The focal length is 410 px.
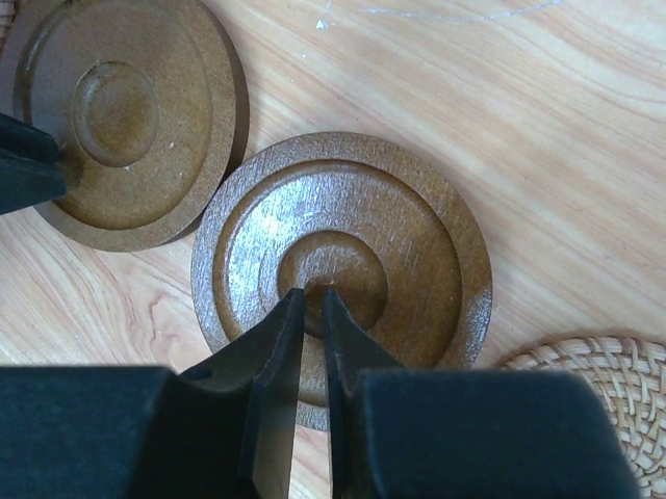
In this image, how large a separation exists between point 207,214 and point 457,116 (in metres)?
0.10

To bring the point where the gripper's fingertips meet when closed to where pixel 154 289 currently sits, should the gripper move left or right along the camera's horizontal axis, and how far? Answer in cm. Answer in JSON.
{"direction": "left", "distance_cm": 7.0}

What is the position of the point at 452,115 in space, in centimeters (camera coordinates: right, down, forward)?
(4.1, -4.4, 13.7)

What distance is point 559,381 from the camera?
0.108 feet

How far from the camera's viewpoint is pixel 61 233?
0.17m

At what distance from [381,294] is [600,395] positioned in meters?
0.08

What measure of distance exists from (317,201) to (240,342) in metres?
0.06

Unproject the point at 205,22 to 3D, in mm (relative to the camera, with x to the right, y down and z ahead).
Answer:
(-44, -79, 141)

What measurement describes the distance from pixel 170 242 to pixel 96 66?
75 mm

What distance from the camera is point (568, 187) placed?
0.13 meters

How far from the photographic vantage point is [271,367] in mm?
79

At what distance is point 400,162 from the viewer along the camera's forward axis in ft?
0.44

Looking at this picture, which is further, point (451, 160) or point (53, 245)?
point (53, 245)

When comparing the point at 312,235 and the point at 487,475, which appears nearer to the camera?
the point at 487,475

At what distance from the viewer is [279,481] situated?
89 mm

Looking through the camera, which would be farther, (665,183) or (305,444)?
(305,444)

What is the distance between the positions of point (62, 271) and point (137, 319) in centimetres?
4.4

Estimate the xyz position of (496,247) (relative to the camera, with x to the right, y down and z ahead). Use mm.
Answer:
(58, 0, 139)

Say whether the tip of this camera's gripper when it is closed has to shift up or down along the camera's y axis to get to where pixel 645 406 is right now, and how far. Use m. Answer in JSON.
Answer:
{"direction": "down", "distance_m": 0.033}

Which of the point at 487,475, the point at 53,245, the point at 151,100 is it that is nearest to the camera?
the point at 487,475

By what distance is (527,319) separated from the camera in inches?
5.53

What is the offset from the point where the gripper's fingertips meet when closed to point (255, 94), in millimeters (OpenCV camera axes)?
(-22, -77, 2)

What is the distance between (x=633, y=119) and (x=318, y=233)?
10.6cm

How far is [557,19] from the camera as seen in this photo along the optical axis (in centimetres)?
12.5

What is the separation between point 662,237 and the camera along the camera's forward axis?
0.418 ft

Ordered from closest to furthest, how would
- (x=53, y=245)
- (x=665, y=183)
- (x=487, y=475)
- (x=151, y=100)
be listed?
(x=487, y=475) → (x=665, y=183) → (x=151, y=100) → (x=53, y=245)

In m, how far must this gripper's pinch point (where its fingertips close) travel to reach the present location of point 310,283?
0.006
